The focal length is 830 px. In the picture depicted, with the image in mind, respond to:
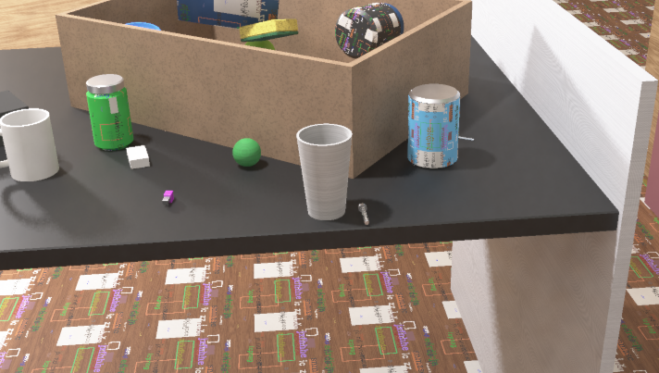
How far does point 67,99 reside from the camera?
5.030 feet

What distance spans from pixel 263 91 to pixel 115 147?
10.49 inches

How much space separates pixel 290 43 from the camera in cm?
166.2

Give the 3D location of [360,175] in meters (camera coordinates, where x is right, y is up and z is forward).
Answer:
(0.045, 0.016, 1.214)

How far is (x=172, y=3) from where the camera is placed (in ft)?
5.394

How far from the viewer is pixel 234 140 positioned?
1305 mm

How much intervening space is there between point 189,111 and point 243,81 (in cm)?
13.8

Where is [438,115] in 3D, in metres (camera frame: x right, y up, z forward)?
(0.155, 0.101, 1.181)

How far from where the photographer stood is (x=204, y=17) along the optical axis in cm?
156.5

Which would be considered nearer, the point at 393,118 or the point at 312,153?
the point at 312,153

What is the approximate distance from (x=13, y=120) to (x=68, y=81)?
0.251m

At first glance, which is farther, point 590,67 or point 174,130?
point 174,130

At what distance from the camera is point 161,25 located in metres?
1.632

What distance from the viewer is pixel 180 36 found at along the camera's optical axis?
1.282 metres

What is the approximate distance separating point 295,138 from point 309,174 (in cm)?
17.9

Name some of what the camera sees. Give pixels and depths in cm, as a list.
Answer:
- mug [25,145]: 119.9 cm
- can [433,126]: 118.9 cm
- block [138,157]: 125.0 cm

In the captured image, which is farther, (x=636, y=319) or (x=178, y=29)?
(x=636, y=319)

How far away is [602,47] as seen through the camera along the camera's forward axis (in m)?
1.127
